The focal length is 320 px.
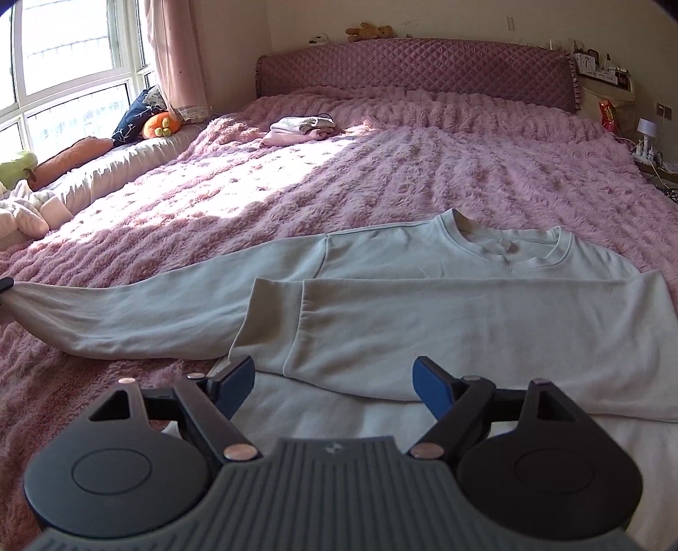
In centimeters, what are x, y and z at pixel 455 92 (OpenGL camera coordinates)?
(67.7, 106.8, -143.0)

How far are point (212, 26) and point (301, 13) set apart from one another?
0.734 m

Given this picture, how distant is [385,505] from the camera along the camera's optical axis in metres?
0.043

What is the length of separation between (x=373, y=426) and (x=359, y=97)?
1794 millimetres

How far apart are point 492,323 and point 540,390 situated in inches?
8.14

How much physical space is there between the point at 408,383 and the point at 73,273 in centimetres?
58.7

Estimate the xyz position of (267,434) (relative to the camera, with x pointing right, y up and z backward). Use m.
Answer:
(-0.047, -0.105, -0.205)

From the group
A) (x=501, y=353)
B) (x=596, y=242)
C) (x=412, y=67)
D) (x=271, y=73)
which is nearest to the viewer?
(x=501, y=353)

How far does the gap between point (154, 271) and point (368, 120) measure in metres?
1.230

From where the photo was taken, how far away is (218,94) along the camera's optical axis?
4.834ft

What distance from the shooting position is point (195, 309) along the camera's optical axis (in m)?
0.332

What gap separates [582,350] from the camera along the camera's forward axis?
0.213 m

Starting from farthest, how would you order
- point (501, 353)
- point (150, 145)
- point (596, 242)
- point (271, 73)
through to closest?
point (271, 73), point (150, 145), point (596, 242), point (501, 353)

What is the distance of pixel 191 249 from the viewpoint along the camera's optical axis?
441mm

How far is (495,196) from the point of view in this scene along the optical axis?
1.698 ft

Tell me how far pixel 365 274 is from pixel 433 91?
164.8 centimetres

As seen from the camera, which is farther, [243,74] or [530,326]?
[243,74]

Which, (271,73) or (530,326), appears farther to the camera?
(271,73)

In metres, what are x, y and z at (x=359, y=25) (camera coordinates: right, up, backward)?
(0.178, 1.721, -1.575)

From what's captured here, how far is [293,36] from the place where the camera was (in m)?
1.731

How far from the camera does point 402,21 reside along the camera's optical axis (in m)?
1.489

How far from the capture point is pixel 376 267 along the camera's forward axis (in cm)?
35.3
